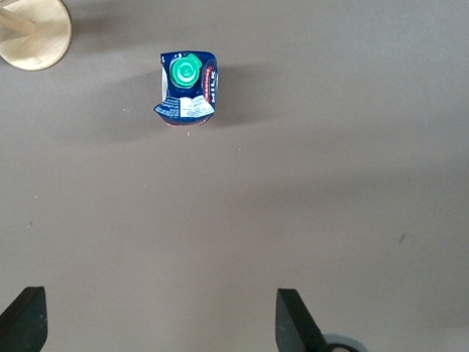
Input: Say the depth of the green cap at (184,69). Use millimeters. Number only.
Output: 417
Input: For my lab report, what is the width of the green cap at (184,69) (millimeters)? Number only.
Output: 37
